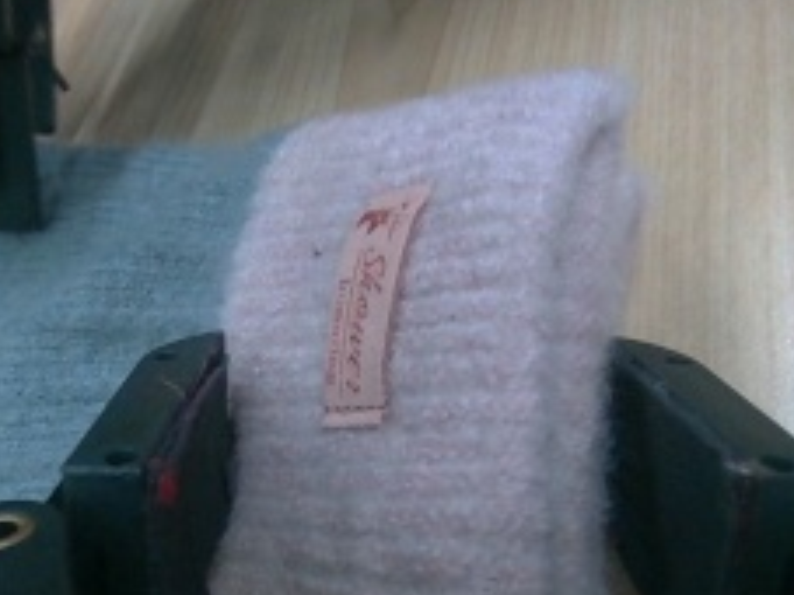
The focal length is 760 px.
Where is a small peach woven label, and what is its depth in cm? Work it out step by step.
Position in the image: (372, 313)
Edges: (346, 424), (392, 194)
Size in pixels = √((392 - 346)² + (424 - 194)²) = 235 px
Physical size ≈ 3.0 cm
Depth = focal length · physical size / size in pixels = 760 · 3.0 / 235 = 9.7 cm
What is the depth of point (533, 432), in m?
0.08
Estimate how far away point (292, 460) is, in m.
0.09
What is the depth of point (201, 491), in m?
0.08
